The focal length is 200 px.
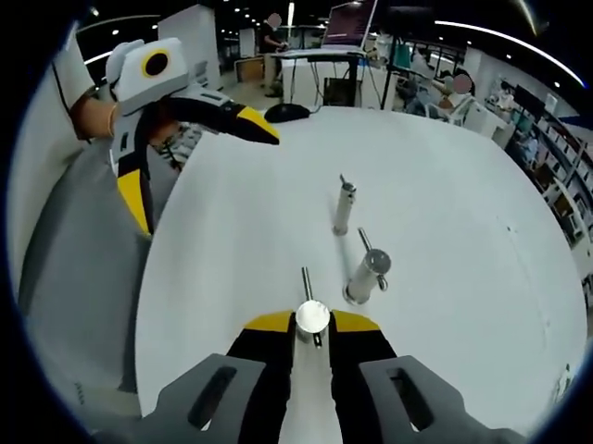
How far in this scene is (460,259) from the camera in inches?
7.56

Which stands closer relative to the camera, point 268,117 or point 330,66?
point 268,117

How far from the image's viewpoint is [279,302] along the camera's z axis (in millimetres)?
169

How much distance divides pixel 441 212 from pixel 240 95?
13.686 ft

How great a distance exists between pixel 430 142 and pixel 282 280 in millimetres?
470

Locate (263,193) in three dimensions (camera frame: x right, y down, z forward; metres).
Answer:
(-0.057, -0.043, 0.258)

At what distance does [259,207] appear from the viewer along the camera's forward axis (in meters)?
0.241

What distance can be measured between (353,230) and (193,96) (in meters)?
0.228

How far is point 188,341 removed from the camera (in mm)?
137

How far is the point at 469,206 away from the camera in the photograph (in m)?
0.252

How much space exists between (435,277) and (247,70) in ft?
17.385

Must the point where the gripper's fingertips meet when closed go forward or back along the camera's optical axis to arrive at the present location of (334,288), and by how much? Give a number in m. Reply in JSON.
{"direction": "forward", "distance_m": 0.053}

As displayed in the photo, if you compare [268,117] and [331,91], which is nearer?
[268,117]

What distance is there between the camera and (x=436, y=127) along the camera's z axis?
0.477 meters

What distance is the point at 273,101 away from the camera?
2.766 meters

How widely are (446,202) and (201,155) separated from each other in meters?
0.446

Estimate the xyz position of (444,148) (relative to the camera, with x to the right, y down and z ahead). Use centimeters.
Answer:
(35.1, -19.6, 38.0)

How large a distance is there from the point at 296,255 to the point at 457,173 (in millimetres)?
374

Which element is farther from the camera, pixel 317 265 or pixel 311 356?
pixel 317 265

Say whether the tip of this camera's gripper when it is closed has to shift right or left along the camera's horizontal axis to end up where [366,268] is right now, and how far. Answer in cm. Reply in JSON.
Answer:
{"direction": "right", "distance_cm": 3.6}

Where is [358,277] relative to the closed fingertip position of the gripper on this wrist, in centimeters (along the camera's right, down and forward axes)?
(3.5, -2.2, 1.6)

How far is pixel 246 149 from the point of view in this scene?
0.334 metres

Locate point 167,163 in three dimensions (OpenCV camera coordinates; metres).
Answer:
(-0.250, -0.113, 0.277)

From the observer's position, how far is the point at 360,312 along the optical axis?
0.534 feet

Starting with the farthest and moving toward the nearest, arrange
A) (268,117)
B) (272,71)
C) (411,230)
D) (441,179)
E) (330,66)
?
(272,71) > (330,66) > (268,117) > (441,179) > (411,230)

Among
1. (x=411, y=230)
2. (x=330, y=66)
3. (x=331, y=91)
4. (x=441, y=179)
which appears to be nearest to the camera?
(x=411, y=230)

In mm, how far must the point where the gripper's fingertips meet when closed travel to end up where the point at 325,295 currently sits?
51
